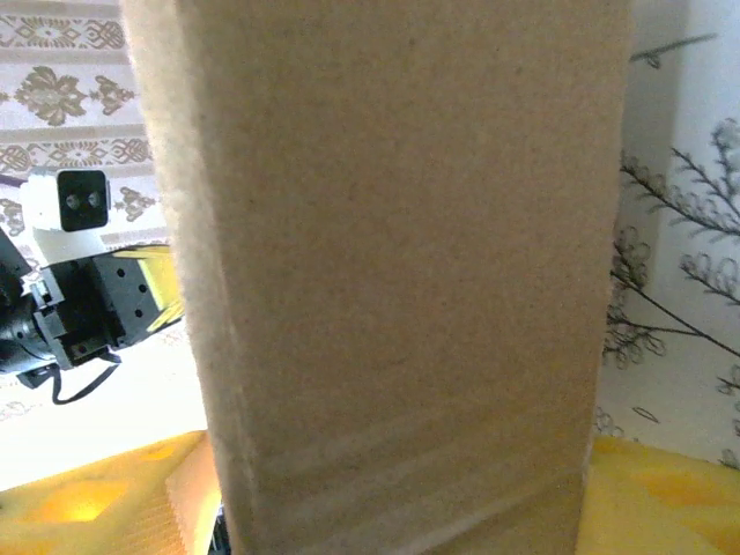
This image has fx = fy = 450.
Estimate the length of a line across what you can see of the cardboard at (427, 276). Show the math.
Actual span: about 5.8 cm
Edges: (180, 276), (607, 276)
Span in pixels = 607 - 180 = 427 px
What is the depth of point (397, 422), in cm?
6.1
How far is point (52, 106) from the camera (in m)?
0.556
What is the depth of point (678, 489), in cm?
7.1
